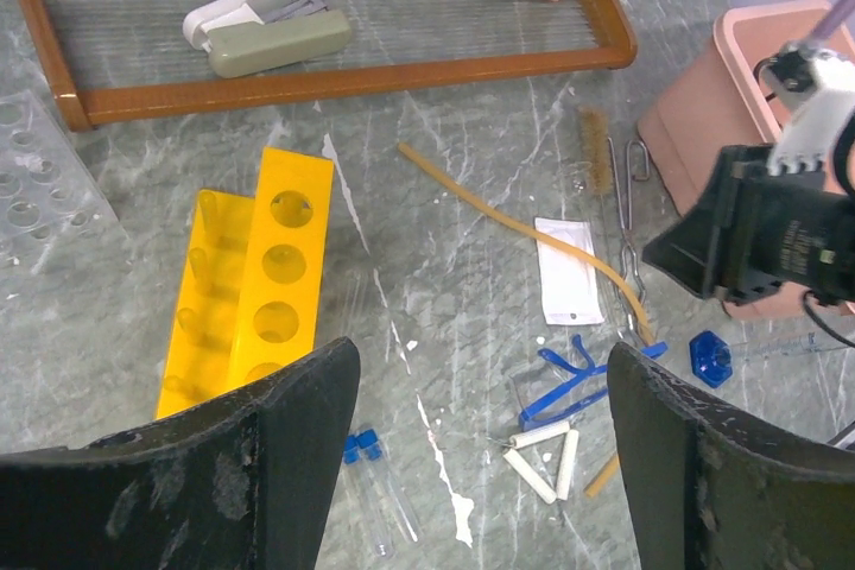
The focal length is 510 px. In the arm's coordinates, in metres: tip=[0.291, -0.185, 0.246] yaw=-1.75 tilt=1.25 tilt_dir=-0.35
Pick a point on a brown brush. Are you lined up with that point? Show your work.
Brown brush: at (593, 115)
Spot straight below the gripper: (338, 411)
Gap right in the image ≈ 0.207 m
Gap up in the image ≈ 0.292 m
Image right, in the arm's axes = (cos(yaw), sin(yaw)) = (cos(-1.75), sin(-1.75)) = (-0.178, -0.984)
Image up, in the arm's axes = (-sin(yaw), cos(yaw)) = (0.984, -0.178)
Move = gap right · image right + gap up · image up = 0.207 · (-0.178, -0.984) + 0.292 · (0.984, -0.178) = (0.250, -0.256) m
New position = tip + move = (0.291, -0.185) + (0.250, -0.256) = (0.541, -0.441) m
Length of the move = √(0.250² + (-0.256)²) = 0.358 m
Lined up (within 0.02 m)? 0.358 ≥ 0.02, so no
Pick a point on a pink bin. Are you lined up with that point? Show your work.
Pink bin: at (711, 113)
Spot straight below the gripper: (338, 411)
Gap right in the image ≈ 0.279 m
Gap up in the image ≈ 0.265 m
Image right, in the arm's axes = (cos(yaw), sin(yaw)) = (cos(-1.75), sin(-1.75)) = (-0.178, -0.984)
Image up, in the arm's axes = (-sin(yaw), cos(yaw)) = (0.984, -0.178)
Move = gap right · image right + gap up · image up = 0.279 · (-0.178, -0.984) + 0.265 · (0.984, -0.178) = (0.211, -0.322) m
New position = tip + move = (0.291, -0.185) + (0.211, -0.322) = (0.502, -0.507) m
Length of the move = √(0.211² + (-0.322)²) = 0.385 m
Lined up (within 0.02 m)? 0.385 ≥ 0.02, so no
